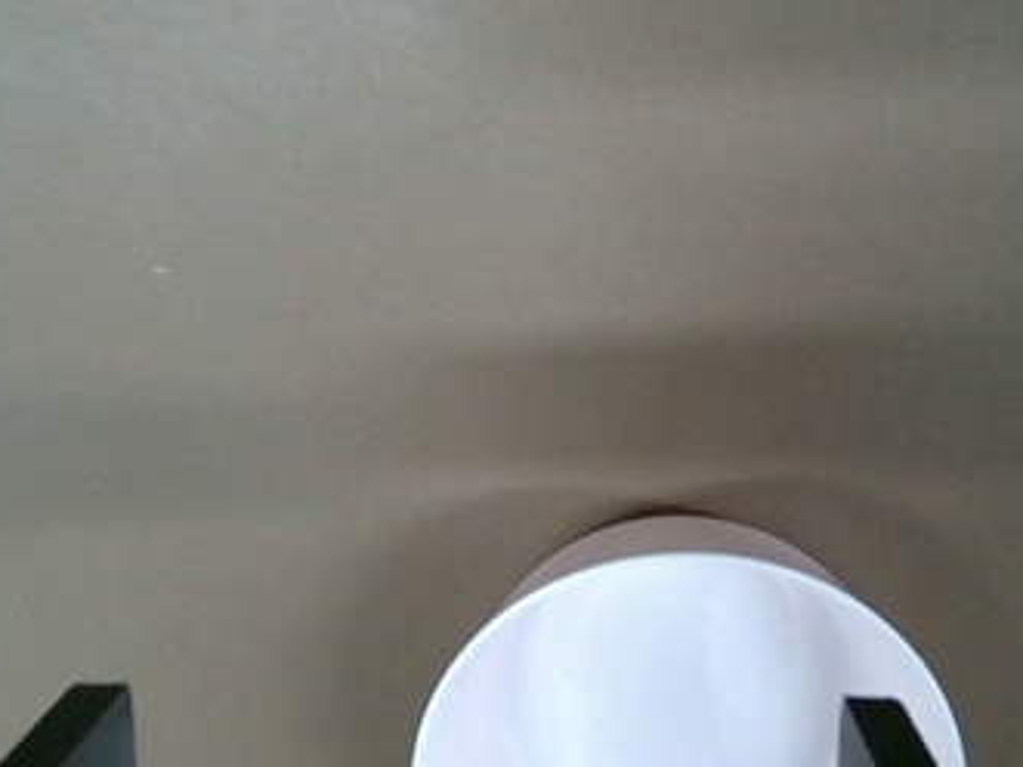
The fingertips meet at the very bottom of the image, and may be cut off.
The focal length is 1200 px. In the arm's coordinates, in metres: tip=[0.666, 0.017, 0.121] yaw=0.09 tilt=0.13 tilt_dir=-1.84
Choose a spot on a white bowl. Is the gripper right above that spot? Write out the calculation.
White bowl: at (625, 743)
Spot straight below the gripper: (543, 462)
Error right in the image: about 0.018 m
Error up in the image: about -0.075 m
Image right, in the arm's axes = (cos(yaw), sin(yaw)) = (cos(0.09), sin(0.09)) = (0.996, 0.090)
Image up, in the arm's axes = (-sin(yaw), cos(yaw)) = (-0.090, 0.996)
Move = error right * image right + error up * image up = 0.018 * (0.996, 0.090) + (-0.075) * (-0.090, 0.996) = (0.025, -0.073) m
New position = tip + move = (0.666, 0.017) + (0.025, -0.073) = (0.691, -0.056) m
Distance to move = sqrt(0.025^2 + (-0.073)^2) = 0.077 m
Lined up (within 0.02 m)? 0.077 >= 0.02, so no
